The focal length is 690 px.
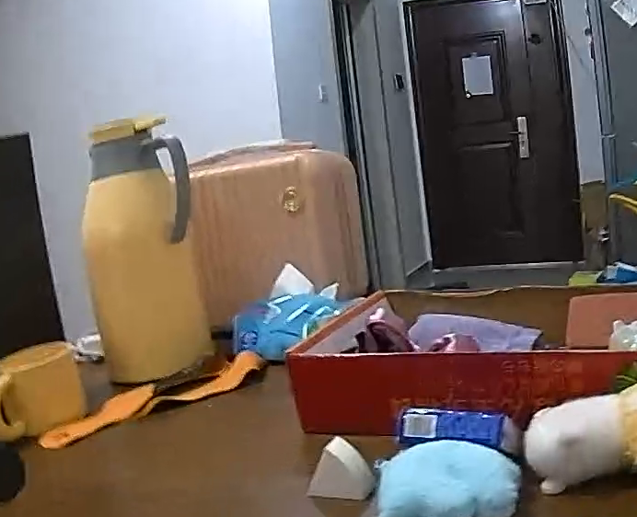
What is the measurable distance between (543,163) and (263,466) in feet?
15.381

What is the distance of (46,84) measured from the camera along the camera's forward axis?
3.647m

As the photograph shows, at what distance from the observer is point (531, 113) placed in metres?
4.795

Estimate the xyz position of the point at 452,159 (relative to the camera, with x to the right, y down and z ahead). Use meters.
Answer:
(0.985, -0.758, 5.074)

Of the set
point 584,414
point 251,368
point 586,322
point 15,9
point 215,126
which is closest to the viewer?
point 584,414

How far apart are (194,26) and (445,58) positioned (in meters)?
2.343

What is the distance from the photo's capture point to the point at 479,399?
492 mm

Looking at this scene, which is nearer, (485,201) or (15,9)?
(15,9)

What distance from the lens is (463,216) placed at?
5113mm

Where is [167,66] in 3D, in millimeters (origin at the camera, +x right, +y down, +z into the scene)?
(-782, -981, 3337)

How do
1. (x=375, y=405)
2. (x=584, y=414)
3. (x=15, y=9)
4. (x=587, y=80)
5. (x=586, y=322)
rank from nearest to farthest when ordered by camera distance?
(x=584, y=414) → (x=375, y=405) → (x=586, y=322) → (x=15, y=9) → (x=587, y=80)

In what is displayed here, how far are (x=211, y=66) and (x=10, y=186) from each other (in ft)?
8.632

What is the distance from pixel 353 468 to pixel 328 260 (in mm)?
466

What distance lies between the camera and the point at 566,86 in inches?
183.28

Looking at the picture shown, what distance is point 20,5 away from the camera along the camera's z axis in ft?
12.007

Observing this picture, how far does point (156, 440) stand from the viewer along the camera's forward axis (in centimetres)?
61.0

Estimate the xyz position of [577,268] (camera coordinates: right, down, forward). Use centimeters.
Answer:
(179.2, 3.8, 454.6)

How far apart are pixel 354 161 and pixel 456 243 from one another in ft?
4.549

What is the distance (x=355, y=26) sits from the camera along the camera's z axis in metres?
4.314

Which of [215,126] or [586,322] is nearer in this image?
[586,322]

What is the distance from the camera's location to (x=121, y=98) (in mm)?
3466

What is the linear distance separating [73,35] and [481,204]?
10.239ft

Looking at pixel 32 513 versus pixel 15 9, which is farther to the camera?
pixel 15 9
